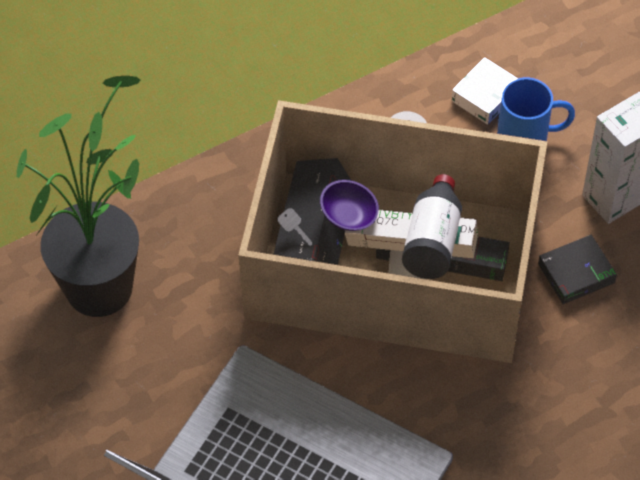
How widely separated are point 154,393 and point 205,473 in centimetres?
14.8

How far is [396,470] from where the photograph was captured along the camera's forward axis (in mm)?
2557

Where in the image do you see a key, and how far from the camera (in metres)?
(292, 223), 2.660 metres

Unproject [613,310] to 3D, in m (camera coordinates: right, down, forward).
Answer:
(0.414, 0.099, 2.698)

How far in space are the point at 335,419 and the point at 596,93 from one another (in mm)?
683

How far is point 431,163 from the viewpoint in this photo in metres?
2.730

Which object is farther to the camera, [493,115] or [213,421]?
[493,115]

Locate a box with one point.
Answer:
(482, 90)

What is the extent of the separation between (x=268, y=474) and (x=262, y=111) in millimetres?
1577

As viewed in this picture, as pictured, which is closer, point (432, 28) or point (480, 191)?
point (480, 191)

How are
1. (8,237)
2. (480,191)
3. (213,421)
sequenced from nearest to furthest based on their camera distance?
(213,421)
(480,191)
(8,237)

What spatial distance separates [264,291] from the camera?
8.601ft

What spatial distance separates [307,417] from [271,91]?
5.089ft

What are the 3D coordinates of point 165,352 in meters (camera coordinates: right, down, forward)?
(-0.215, 0.157, 2.669)

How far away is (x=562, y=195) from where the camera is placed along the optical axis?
110.33 inches

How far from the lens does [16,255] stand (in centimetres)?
275.7

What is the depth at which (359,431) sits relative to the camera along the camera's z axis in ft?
8.491

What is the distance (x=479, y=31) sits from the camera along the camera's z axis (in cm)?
296.6

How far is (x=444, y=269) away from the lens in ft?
8.372
